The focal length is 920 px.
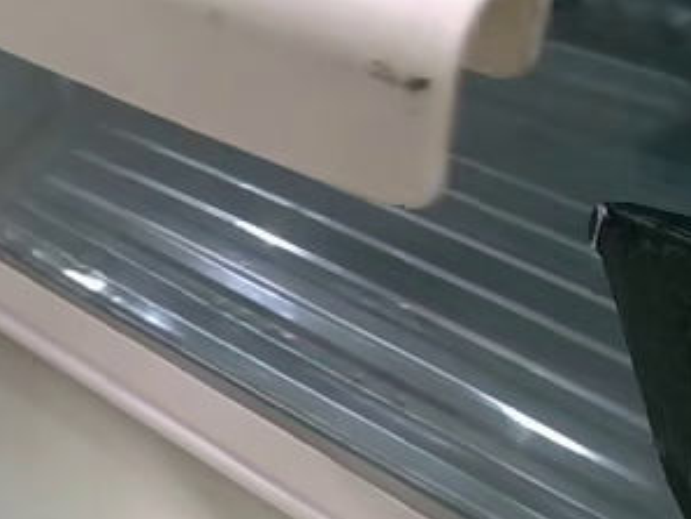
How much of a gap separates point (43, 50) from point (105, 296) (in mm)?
129

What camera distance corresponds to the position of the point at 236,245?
0.27 meters

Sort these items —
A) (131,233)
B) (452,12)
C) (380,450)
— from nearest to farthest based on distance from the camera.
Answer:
(452,12)
(380,450)
(131,233)

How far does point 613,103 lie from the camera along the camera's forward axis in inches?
12.54

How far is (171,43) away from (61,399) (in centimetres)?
16.4

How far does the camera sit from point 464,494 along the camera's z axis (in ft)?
0.67

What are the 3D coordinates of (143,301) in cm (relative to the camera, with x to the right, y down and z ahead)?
(-5.6, 1.1, 25.3)

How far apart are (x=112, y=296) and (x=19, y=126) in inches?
2.58

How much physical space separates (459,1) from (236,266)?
17.8 centimetres

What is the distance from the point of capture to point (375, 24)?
0.10m

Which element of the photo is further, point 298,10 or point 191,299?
point 191,299

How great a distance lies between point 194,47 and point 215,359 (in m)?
0.13

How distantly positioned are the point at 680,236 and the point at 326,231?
186 mm

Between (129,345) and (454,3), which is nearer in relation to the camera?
(454,3)

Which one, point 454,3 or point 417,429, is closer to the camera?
point 454,3

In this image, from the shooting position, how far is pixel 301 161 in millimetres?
113

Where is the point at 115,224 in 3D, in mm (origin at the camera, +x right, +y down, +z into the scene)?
(-70, -11, 273)

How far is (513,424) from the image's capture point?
224 mm

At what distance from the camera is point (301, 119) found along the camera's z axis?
10.9 centimetres

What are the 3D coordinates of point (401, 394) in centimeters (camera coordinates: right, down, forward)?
(1.3, 3.3, 23.2)

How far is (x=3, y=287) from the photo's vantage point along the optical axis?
25.0 centimetres

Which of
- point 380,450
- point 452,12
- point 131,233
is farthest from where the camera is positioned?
point 131,233

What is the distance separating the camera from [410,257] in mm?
267
